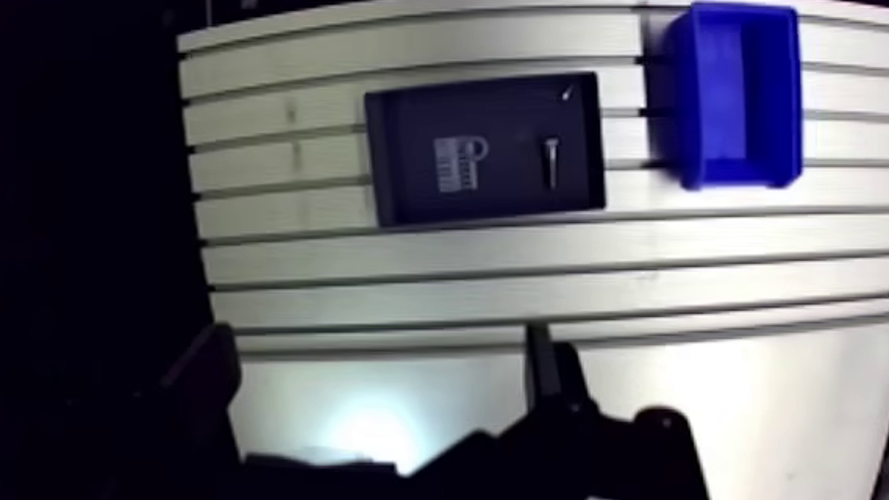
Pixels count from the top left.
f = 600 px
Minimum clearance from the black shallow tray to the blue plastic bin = 0.069 m
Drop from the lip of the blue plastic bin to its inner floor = 0.071 m
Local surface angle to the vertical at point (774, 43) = 6°
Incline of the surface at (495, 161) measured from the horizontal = 2°
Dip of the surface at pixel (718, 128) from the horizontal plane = 1°
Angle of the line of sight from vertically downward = 13°
